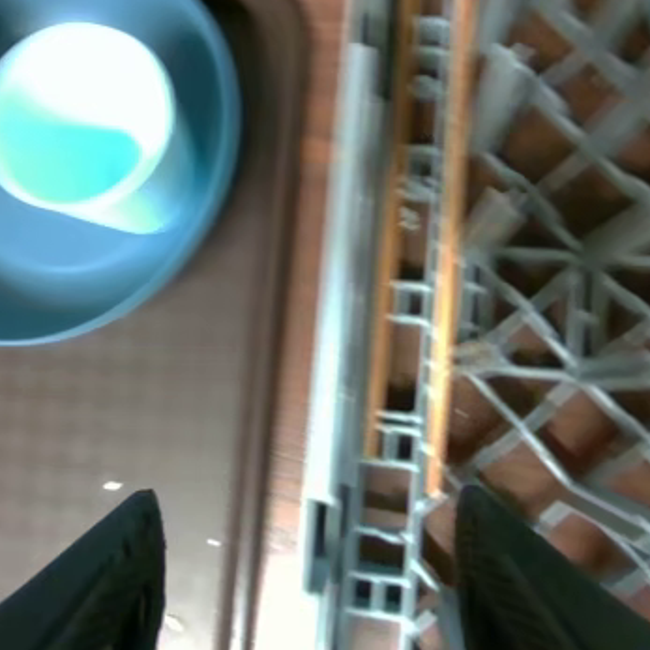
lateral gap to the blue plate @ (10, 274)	left: 15.4 cm
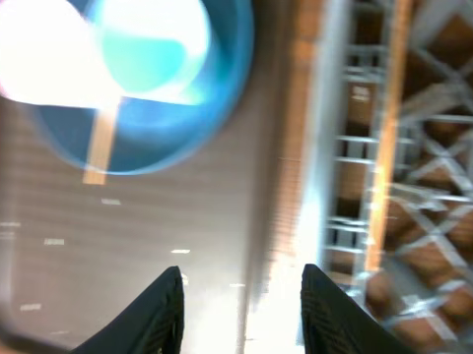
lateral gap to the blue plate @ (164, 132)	left: 6.5 cm
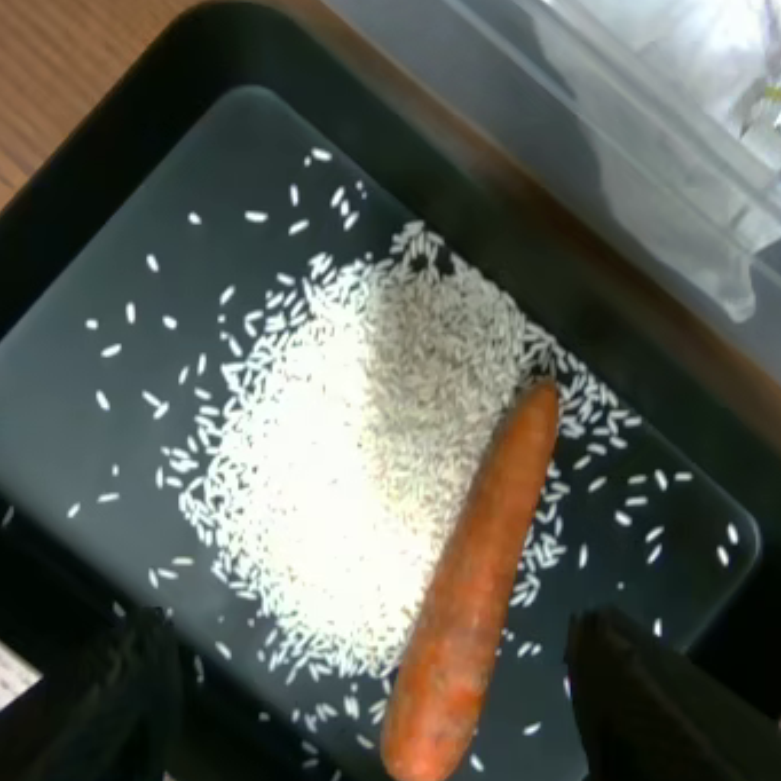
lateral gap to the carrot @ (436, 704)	right: 2.1 cm
